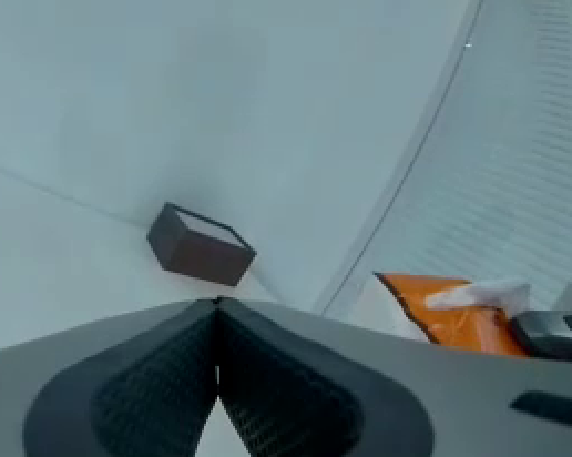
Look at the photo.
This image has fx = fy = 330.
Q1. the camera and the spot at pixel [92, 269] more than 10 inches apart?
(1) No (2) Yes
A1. 2

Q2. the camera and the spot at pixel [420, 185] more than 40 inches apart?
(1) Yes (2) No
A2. 2

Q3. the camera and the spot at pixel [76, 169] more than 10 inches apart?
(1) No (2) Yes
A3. 2

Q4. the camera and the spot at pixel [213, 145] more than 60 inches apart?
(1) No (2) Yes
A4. 1

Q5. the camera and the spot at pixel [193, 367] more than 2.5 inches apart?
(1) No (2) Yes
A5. 2

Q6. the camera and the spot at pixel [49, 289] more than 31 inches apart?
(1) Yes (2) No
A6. 2

